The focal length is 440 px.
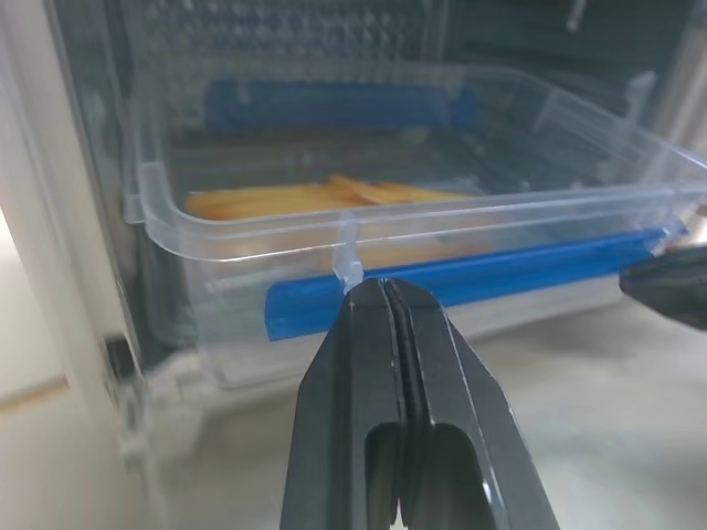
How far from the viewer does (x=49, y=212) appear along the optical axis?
0.105 metres

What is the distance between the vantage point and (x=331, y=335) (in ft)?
0.250

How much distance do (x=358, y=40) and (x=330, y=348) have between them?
1.039 ft

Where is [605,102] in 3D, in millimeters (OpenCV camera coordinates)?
(138, -90, 235)

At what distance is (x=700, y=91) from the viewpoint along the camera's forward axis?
0.621ft

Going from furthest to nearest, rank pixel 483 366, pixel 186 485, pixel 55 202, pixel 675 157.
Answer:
pixel 675 157
pixel 186 485
pixel 55 202
pixel 483 366

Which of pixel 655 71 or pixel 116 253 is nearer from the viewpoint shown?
pixel 116 253

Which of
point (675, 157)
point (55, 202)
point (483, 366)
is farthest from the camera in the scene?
point (675, 157)

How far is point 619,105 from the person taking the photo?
227 millimetres

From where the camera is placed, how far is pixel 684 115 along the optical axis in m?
0.197

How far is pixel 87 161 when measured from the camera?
10.5 cm

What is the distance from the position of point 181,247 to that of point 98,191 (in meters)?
0.028

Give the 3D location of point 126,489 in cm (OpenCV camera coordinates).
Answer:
(-7.5, 7.4, 14.2)

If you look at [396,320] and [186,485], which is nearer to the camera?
[396,320]

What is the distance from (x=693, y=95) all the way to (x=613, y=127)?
1.48 inches

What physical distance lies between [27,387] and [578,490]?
22.4cm

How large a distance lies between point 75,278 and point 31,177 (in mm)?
30

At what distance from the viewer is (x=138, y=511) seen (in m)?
0.137

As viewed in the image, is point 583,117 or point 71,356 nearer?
point 71,356

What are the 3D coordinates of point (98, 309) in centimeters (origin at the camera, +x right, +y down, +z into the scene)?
(-7.3, 1.2, 12.4)

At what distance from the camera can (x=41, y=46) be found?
0.297 feet

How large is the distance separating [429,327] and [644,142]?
0.666 feet

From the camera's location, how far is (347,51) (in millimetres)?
328
